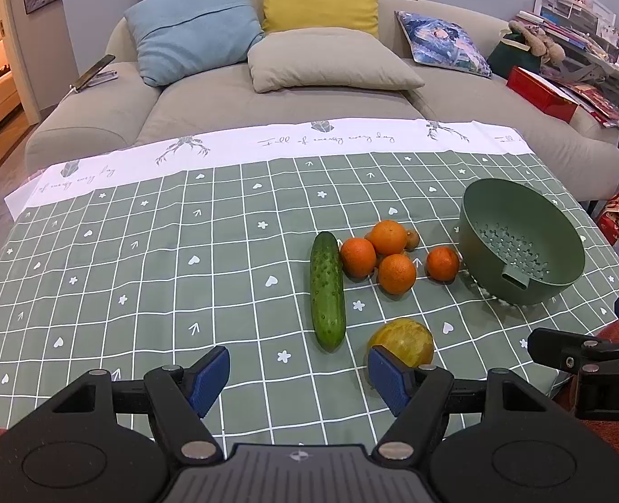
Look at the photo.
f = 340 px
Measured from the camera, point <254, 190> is 0.518 m away.
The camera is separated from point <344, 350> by 0.336 m.
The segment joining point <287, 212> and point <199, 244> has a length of 0.132 m.
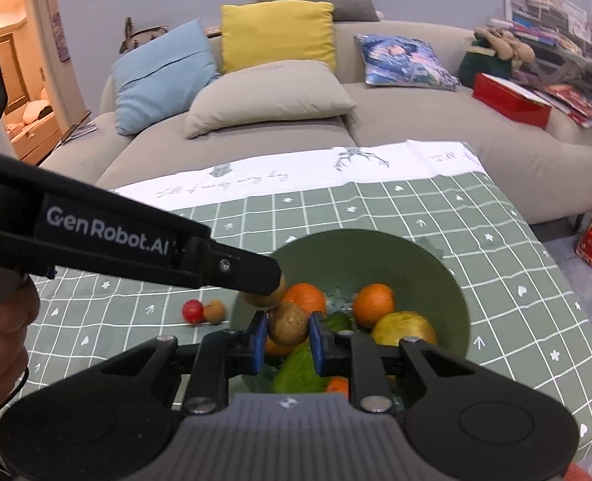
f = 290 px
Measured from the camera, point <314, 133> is 0.686 m away.
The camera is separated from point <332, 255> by 0.304 m.
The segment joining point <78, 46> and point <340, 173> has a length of 1.599 m.
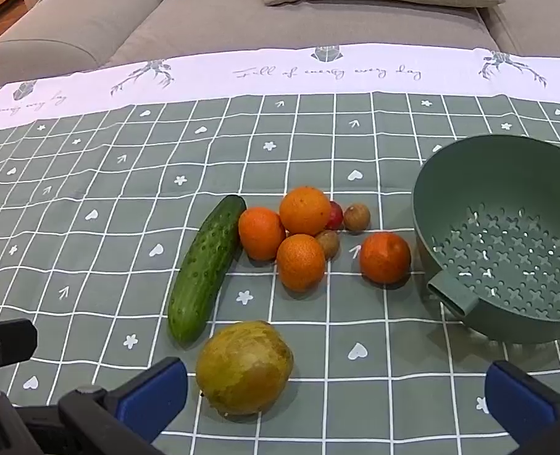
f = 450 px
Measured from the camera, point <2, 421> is 0.068 m away.
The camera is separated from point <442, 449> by 0.276 m.
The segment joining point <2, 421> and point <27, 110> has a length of 0.785 m.
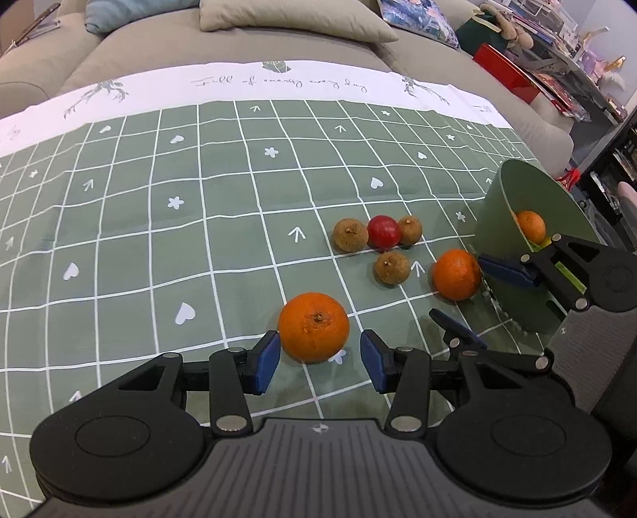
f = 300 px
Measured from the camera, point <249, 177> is 0.256 m away.
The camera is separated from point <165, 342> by 0.171 m.
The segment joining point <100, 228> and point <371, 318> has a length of 0.233 m.
